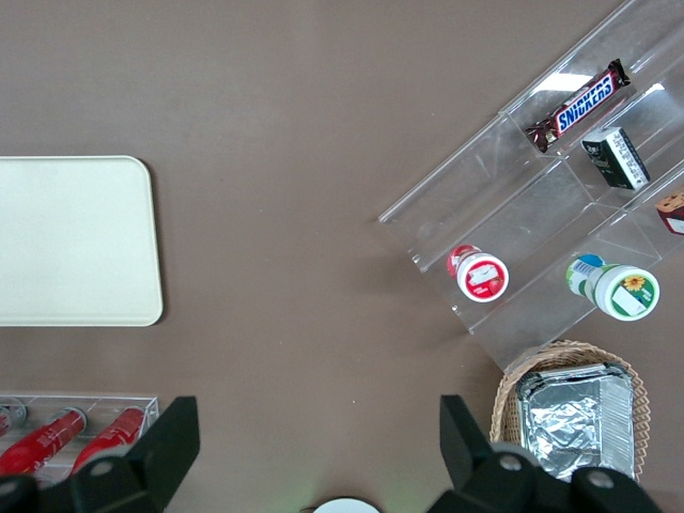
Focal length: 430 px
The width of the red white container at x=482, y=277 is 4.9 centimeters.
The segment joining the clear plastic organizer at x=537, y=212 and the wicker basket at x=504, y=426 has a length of 30.9 centimeters.
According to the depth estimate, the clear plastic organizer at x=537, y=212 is 59.1 centimeters from the camera.
